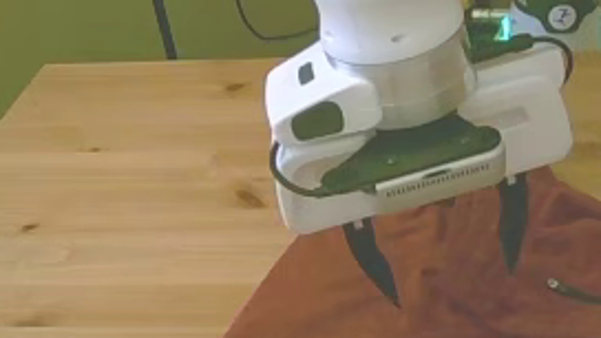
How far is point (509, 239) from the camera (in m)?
0.623
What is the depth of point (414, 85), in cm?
49.9
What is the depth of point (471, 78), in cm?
53.8
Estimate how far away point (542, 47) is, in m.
0.551
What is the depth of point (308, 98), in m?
0.509
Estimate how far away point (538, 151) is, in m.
0.576
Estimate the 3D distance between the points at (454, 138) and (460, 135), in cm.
0.5
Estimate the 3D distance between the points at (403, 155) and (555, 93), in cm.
10.6
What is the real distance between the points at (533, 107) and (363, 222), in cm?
14.0
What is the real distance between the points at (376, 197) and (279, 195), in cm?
6.4
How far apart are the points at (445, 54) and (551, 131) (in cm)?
10.9
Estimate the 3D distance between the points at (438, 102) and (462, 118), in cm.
4.5
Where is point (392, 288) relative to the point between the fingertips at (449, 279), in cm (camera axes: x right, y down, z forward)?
-4.2, 0.2, -2.2
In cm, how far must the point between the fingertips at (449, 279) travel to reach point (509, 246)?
5.5
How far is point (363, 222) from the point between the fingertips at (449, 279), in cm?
9.8
